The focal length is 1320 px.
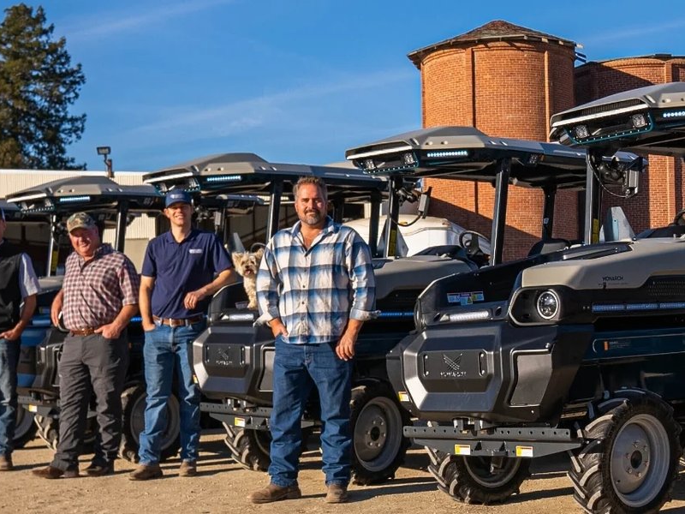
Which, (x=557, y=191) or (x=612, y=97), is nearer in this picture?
(x=612, y=97)

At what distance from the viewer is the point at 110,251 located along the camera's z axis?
32.0 feet

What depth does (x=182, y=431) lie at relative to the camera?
9.73 metres

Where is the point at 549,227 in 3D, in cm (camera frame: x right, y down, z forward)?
(168, -24, 1068)

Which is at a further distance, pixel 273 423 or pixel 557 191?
pixel 557 191

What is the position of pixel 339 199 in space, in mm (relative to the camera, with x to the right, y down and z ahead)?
(-23, -526, 12093)

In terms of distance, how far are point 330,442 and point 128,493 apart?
1661 mm

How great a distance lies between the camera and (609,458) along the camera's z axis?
6736mm

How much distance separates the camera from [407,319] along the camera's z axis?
31.1ft

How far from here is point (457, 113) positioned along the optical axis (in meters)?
42.8

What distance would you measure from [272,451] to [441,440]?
1308 millimetres

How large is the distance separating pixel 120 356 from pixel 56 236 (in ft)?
20.0

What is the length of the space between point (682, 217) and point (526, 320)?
2.43 m

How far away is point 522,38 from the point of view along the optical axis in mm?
42374

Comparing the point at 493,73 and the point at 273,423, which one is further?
the point at 493,73

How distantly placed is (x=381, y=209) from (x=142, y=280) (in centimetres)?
297

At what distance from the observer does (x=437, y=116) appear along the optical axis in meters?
43.9

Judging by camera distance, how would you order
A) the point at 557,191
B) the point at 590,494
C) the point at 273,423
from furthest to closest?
the point at 557,191 → the point at 273,423 → the point at 590,494

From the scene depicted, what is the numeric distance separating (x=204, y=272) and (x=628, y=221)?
2984mm

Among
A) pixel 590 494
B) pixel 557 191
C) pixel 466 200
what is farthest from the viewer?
pixel 466 200

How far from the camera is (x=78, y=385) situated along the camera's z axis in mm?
9536

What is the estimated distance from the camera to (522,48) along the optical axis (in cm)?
4247

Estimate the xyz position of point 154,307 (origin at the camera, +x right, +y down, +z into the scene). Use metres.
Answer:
(-1.29, 0.35, 9.34)
